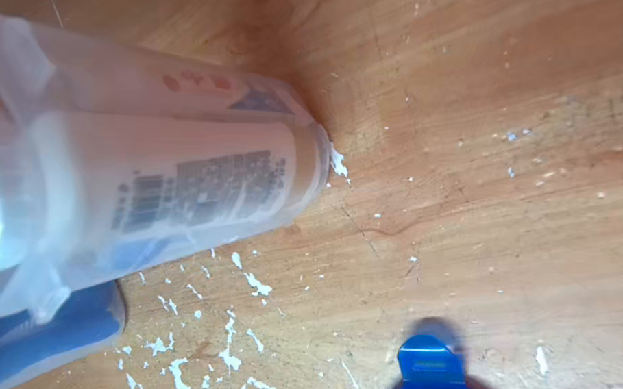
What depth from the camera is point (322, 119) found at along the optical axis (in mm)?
244

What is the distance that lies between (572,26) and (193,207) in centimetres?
15.7

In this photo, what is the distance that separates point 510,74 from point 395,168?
2.58 inches

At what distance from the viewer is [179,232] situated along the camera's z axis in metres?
0.175

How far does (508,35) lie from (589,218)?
0.258 ft

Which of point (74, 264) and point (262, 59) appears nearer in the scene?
point (74, 264)

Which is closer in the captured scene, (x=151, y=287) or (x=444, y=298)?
(x=444, y=298)

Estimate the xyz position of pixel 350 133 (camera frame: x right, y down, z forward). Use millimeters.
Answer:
(21, -28, 235)

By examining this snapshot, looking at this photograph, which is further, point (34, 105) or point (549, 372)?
point (549, 372)

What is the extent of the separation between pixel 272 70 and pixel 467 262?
138 millimetres

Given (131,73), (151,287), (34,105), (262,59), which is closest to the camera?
(34,105)

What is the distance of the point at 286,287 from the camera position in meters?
0.268

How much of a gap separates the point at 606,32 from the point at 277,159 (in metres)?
0.140

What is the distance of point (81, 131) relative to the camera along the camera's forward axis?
142mm

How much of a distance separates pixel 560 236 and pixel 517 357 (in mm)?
57

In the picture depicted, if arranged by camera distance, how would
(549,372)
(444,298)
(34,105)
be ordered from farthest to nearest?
(444,298)
(549,372)
(34,105)

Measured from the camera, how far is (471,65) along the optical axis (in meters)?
0.196

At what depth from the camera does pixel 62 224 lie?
0.458ft

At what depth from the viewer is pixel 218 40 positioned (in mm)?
278

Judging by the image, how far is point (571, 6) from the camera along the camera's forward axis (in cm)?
17.2

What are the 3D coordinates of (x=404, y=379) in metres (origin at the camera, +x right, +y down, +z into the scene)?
(0.048, 0.090, 0.229)

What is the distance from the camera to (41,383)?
43.0 cm

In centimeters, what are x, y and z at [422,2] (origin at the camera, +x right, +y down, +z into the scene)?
(5.0, -7.9, 20.7)
